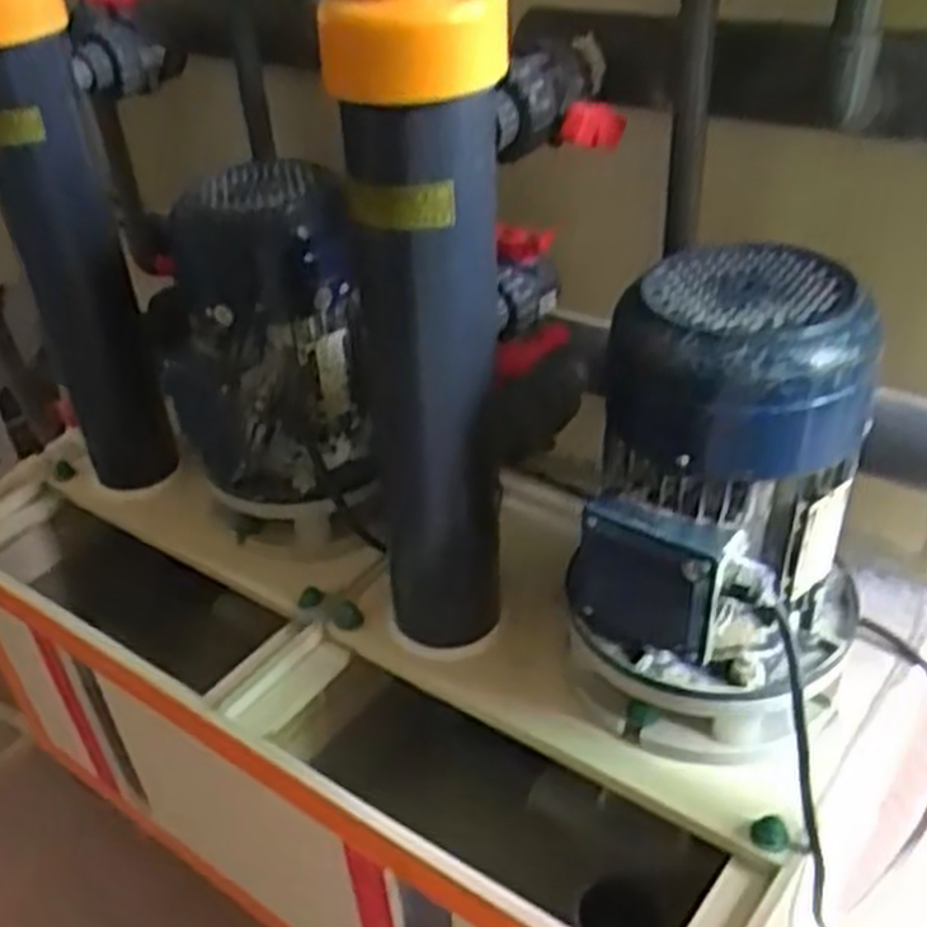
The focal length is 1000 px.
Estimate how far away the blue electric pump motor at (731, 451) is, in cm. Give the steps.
Endpoints: (745, 243), (699, 701)
Physical span ≈ 28.0 cm
Span in the image = √((745 - 699)² + (701 - 243)²) = 460 px
Distance from the camera = focal length × physical span / span in the image = 1000 × 28.0 / 460 = 60.9 cm
